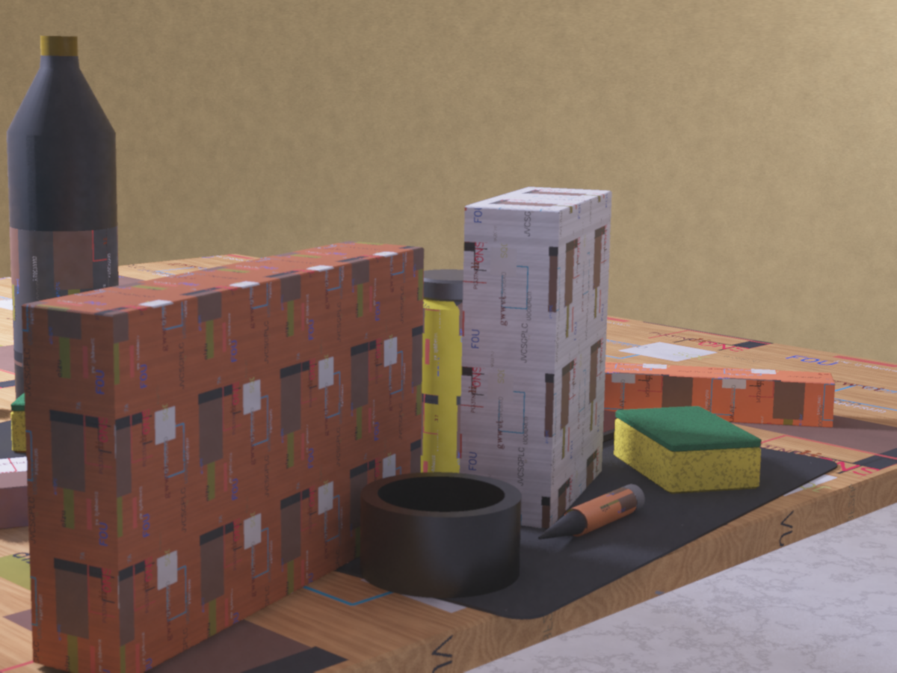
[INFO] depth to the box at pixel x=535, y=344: 1.01 m
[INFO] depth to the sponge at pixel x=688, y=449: 1.11 m
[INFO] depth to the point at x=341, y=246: 1.00 m
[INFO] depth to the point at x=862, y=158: 4.39 m
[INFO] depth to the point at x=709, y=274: 4.69 m
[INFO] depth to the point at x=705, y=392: 1.34 m
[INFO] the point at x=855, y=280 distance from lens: 4.45 m
